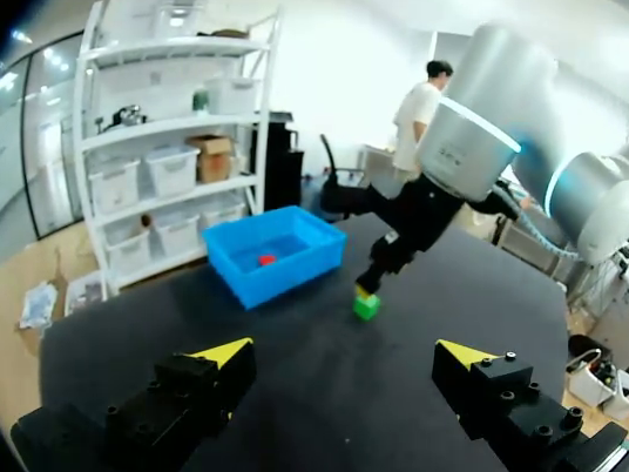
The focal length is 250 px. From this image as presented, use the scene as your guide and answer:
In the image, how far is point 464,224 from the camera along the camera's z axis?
1580mm

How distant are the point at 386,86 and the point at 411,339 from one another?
10.222ft

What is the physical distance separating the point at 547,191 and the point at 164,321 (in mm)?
527

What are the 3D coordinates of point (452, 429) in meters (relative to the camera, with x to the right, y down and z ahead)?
(0.164, 0.240, 0.201)

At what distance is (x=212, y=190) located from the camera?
138.5 centimetres

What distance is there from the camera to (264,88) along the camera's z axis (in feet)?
4.10

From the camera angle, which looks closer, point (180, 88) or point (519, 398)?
point (519, 398)

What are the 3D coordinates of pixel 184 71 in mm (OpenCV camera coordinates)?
(-946, -1160, 1280)

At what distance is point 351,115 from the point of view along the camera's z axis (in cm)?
247.0

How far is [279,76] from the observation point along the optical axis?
180.0 cm

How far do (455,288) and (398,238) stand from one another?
0.990 ft

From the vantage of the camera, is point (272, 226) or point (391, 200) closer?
point (391, 200)

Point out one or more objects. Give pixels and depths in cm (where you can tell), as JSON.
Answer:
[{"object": "red cube", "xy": [264, 261]}, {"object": "blue plastic box", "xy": [298, 269], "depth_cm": 41.9}, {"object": "green cube", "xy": [365, 308], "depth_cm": 37.4}]

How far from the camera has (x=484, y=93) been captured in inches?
5.92

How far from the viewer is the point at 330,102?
223.3 centimetres

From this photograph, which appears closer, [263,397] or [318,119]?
[263,397]

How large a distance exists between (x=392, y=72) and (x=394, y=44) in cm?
42.7

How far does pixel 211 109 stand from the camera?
4.094 feet
